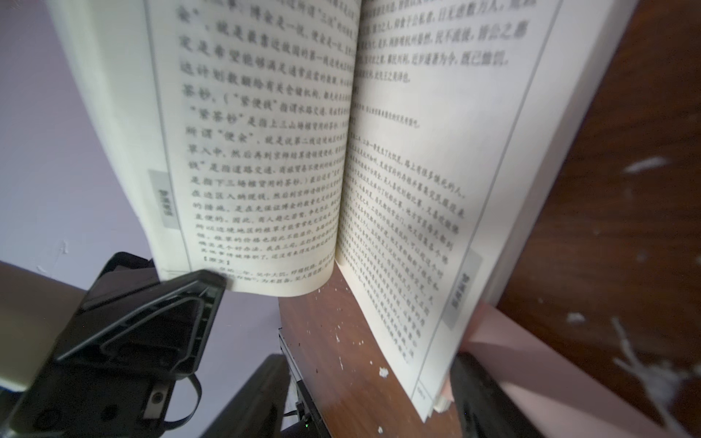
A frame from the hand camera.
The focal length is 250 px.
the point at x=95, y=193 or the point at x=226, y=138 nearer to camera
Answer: The point at x=226, y=138
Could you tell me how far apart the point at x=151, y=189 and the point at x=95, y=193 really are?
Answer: 20.1in
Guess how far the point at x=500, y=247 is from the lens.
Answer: 3.1in
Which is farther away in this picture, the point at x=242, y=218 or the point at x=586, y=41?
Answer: The point at x=242, y=218
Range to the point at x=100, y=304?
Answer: 5.6in
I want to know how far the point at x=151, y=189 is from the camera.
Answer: 4.3in
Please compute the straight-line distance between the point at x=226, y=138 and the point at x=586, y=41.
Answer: 4.5in
